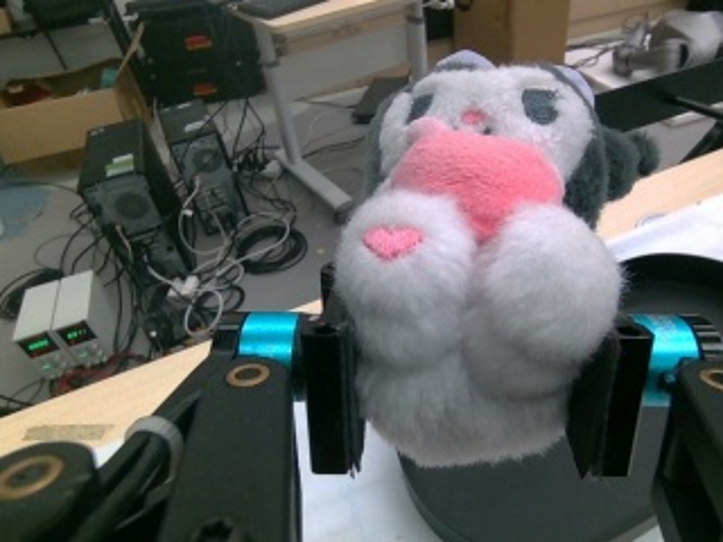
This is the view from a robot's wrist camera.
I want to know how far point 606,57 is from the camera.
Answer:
2.36 m
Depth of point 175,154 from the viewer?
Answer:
1.49 m
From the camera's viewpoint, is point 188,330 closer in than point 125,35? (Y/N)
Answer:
Y
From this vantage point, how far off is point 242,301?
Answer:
1.43 m
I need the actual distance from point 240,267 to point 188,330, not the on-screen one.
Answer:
0.26 m
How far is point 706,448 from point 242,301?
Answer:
1.43 m
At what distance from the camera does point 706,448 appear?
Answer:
0.06 m
